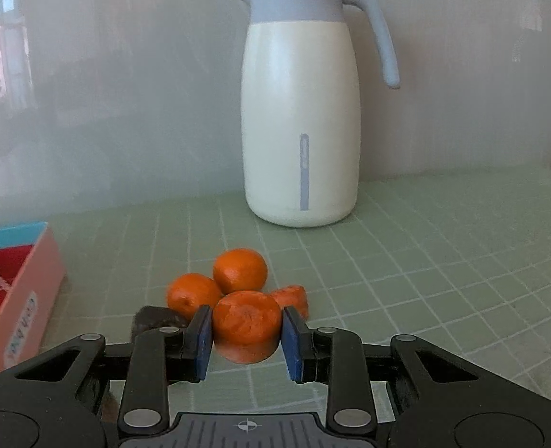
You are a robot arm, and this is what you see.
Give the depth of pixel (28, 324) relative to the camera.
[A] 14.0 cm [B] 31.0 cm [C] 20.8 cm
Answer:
C
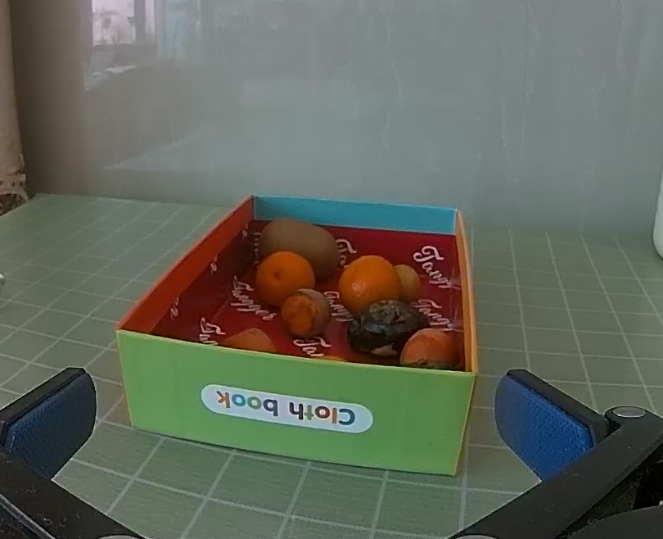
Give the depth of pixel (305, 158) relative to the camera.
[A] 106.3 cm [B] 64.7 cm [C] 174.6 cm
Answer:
B
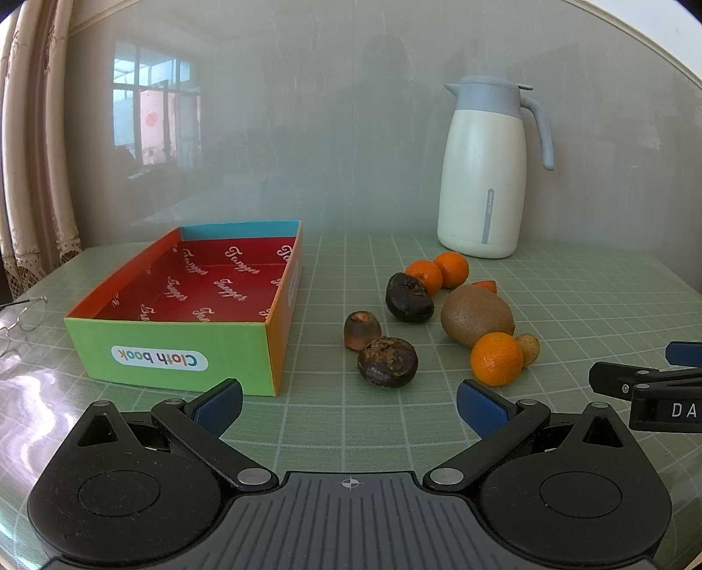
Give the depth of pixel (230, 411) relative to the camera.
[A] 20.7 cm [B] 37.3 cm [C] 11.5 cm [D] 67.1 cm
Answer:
C
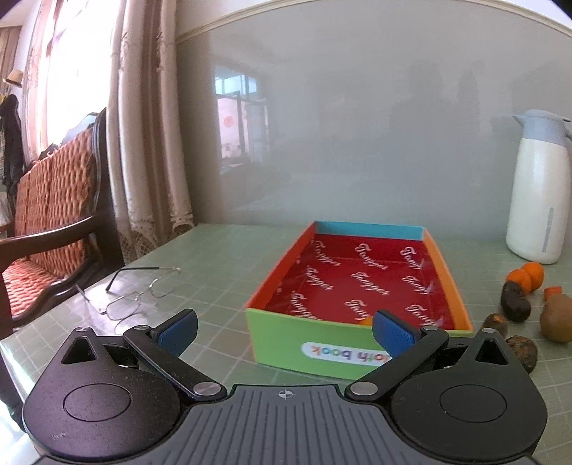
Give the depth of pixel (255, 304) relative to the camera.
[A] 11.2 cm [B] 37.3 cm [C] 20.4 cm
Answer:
C
